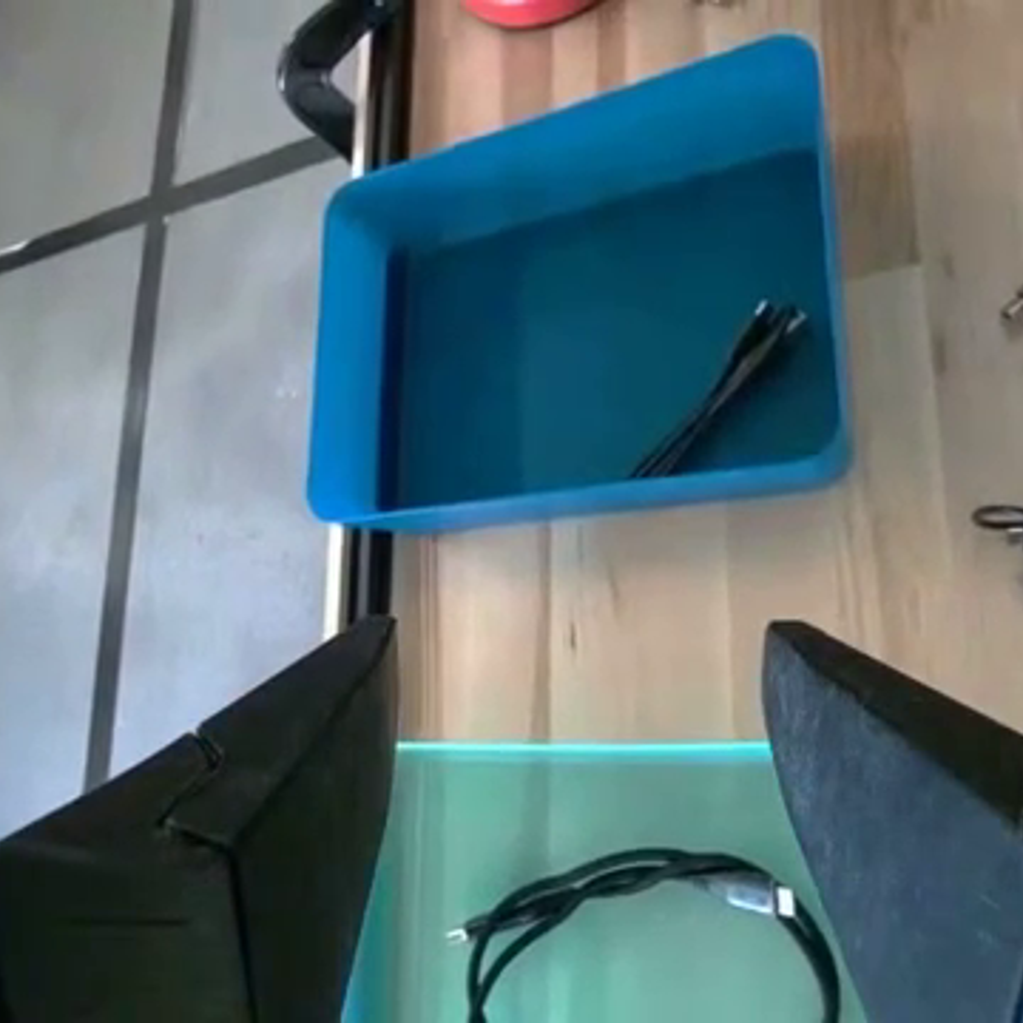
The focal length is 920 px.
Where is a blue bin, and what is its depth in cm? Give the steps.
Location: (561, 257)
Edges: (322, 315), (836, 259)
Apparent size = sqrt((836 - 322)^2 + (315 - 259)^2) = 517 px
Real size: about 25.7 cm
Distance = focal length * real size / apparent size = 920 * 25.7 / 517 = 45.7 cm
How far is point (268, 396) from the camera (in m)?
1.891
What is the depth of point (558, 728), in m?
0.436
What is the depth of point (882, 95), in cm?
42.5
